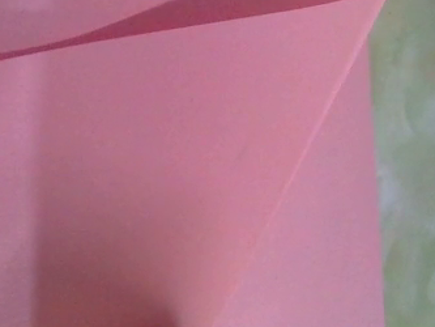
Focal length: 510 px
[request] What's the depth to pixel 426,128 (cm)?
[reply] About 14.5 centimeters
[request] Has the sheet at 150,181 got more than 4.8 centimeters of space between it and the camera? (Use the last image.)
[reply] Yes
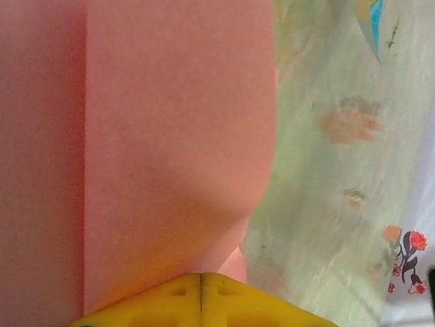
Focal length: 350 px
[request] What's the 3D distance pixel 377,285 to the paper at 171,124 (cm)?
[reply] About 47.0 centimeters
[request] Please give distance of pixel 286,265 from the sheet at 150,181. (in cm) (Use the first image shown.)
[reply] About 4.2 centimeters
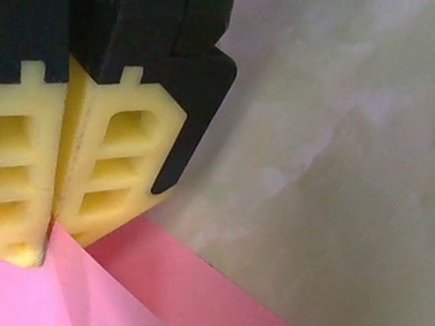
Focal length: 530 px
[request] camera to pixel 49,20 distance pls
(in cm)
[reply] About 7.8 centimeters
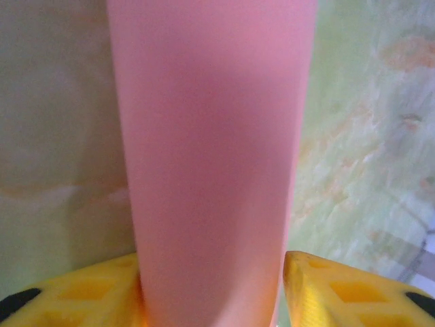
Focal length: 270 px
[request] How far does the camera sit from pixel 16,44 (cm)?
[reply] About 5.4 centimeters
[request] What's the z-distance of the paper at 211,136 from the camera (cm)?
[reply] About 6.3 centimeters
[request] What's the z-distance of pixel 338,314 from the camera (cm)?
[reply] About 5.5 centimeters
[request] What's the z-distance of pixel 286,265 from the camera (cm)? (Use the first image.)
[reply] About 11.3 centimeters
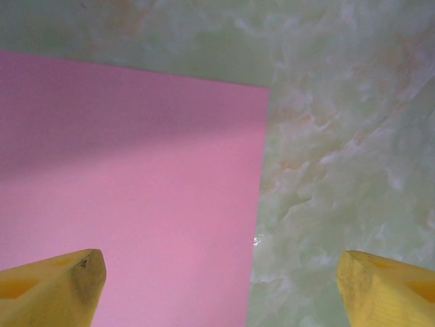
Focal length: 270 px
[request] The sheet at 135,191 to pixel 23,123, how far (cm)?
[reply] About 6.6 centimeters
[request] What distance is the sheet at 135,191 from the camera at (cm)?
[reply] About 15.6 centimeters
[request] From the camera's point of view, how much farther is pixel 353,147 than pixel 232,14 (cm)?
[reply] About 4.1 centimeters
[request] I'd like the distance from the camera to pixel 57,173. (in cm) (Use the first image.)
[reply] About 7.5 centimeters
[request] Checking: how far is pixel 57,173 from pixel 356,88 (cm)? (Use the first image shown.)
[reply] About 7.6 centimeters
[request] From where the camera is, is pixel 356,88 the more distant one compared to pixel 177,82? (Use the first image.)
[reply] Yes
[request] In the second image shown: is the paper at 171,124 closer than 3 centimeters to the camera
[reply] No
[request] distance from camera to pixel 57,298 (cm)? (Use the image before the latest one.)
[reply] About 6.1 centimeters
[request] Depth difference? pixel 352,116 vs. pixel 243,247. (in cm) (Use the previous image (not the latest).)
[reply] About 8.2 centimeters
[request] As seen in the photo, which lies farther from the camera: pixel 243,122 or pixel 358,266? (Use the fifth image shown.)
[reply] Pixel 243,122
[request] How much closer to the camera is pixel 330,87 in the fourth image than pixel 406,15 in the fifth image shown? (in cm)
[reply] 6.6 centimeters
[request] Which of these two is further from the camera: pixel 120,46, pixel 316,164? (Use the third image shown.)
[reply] Pixel 316,164
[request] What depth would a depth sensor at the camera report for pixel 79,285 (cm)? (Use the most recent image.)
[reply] About 7.9 centimeters
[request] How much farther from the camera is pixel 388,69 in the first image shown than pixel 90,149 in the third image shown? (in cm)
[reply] 3.0 centimeters
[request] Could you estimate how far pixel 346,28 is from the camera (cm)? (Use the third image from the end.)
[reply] About 14.2 centimeters
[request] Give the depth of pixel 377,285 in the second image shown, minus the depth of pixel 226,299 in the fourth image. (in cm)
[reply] 37.7 centimeters
